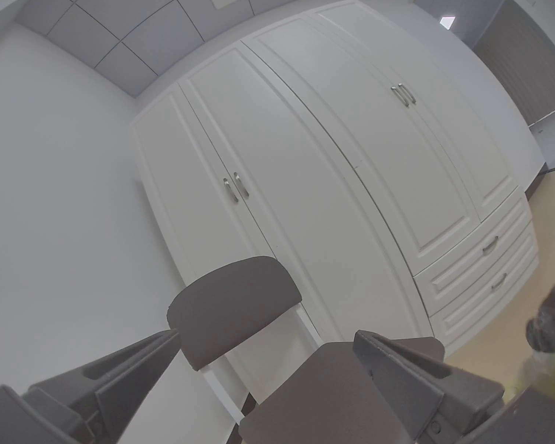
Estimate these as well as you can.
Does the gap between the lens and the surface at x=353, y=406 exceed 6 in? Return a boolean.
True

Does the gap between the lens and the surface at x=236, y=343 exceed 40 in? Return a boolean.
False

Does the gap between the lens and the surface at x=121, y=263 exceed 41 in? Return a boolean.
False

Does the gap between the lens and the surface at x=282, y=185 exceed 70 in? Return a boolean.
False

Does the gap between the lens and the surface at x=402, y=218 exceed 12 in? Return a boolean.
True

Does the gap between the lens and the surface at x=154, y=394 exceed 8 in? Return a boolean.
True

